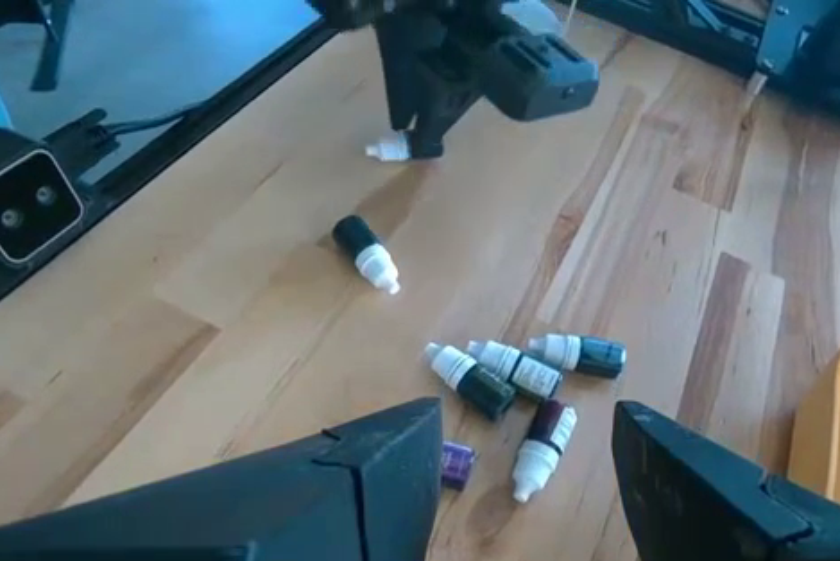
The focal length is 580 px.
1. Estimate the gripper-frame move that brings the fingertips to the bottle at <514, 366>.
right by 0.5 cm, down by 6.3 cm, forward by 16.0 cm
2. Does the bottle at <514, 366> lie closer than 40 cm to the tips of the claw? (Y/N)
Y
